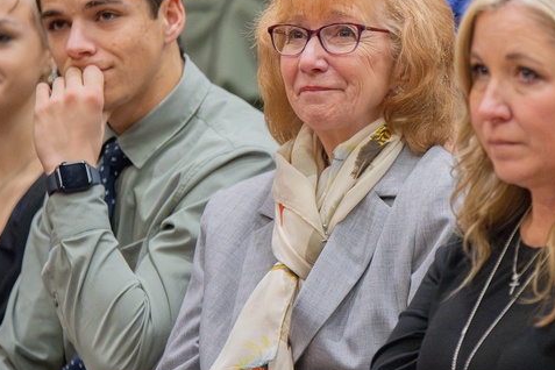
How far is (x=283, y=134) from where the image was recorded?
5473mm

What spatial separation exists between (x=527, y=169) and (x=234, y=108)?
5.79ft

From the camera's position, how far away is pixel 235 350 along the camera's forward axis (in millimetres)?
4914

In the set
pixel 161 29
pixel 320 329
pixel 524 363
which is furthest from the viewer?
pixel 161 29

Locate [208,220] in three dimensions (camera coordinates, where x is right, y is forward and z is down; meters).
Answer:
(-0.12, 5.38, 0.06)

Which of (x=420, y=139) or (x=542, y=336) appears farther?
(x=420, y=139)

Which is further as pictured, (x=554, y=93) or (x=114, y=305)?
(x=114, y=305)

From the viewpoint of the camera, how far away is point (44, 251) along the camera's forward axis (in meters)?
5.69

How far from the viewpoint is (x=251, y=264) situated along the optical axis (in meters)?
5.18

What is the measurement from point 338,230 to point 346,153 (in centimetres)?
17

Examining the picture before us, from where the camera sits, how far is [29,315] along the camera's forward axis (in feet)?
18.9

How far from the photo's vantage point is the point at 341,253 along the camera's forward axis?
4950mm

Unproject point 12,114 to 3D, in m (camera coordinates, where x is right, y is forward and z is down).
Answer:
(-0.56, 6.56, -0.15)

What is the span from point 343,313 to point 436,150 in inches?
13.5

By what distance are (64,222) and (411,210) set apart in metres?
0.71

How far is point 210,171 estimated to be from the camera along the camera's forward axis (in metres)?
5.71

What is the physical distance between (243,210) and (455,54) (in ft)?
2.88

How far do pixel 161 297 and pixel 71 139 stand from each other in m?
0.32

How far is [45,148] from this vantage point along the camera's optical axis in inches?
216

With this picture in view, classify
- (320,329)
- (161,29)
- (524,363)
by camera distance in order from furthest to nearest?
(161,29)
(320,329)
(524,363)

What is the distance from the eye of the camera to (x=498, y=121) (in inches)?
170

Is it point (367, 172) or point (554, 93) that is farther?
point (367, 172)

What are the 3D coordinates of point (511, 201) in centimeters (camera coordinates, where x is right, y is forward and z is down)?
(34, 454, 2)
